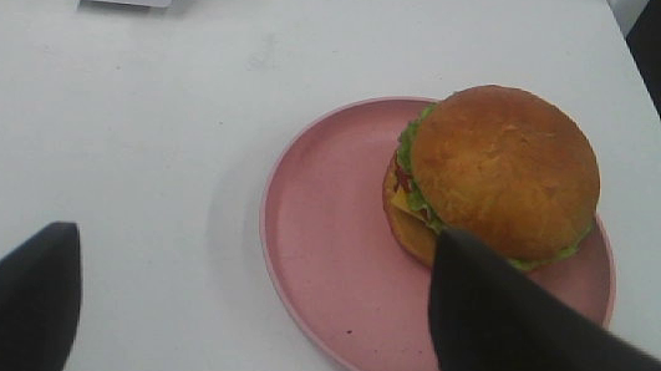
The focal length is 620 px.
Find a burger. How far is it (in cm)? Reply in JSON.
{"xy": [499, 163], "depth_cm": 33.2}
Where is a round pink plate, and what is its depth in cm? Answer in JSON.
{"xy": [331, 242], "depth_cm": 39.7}
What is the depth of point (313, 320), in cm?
36.3
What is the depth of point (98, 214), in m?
0.411
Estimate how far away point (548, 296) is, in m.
0.099
